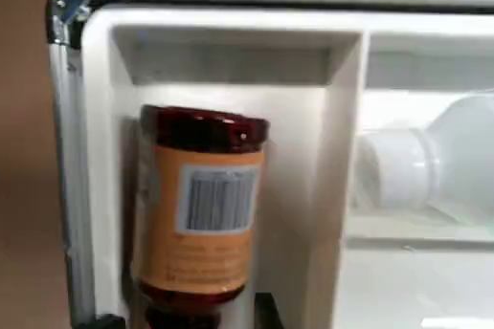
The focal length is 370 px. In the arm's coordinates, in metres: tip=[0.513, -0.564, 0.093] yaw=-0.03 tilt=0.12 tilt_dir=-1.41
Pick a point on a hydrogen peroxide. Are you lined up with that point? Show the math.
Hydrogen peroxide: at (464, 160)
Spot straight below the gripper: (191, 309)
Error right in the picture ≈ 0.090 m
Error up in the picture ≈ 0.067 m
Picture right, in the arm's axes = (cos(yaw), sin(yaw)) = (cos(-0.03), sin(-0.03)) = (1.000, -0.030)
Picture up, in the arm's axes = (-sin(yaw), cos(yaw)) = (0.030, 1.000)
Move = error right × picture right + error up × picture up = 0.090 × (1.000, -0.030) + 0.067 × (0.030, 1.000) = (0.092, 0.064) m
Target = tip + move = (0.513, -0.564) + (0.092, 0.064) = (0.605, -0.500) m
Distance to move = √(0.092² + 0.064²) = 0.112 m
Lined up (within 0.02 m)? 0.112 ≥ 0.02, so no
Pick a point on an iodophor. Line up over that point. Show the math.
Iodophor: at (200, 212)
Spot straight below the gripper: (191, 309)
Error right in the picture ≈ 0.005 m
Error up in the picture ≈ 0.051 m
Picture right, in the arm's axes = (cos(yaw), sin(yaw)) = (cos(-0.03), sin(-0.03)) = (1.000, -0.030)
Picture up, in the arm's axes = (-sin(yaw), cos(yaw)) = (0.030, 1.000)
Move = error right × picture right + error up × picture up = 0.005 × (1.000, -0.030) + 0.051 × (0.030, 1.000) = (0.007, 0.051) m
Target = tip + move = (0.513, -0.564) + (0.007, 0.051) = (0.520, -0.513) m
Distance to move = √(0.007² + 0.051²) = 0.051 m
Already lined up (within 0.02 m)? 0.051 ≥ 0.02, so no
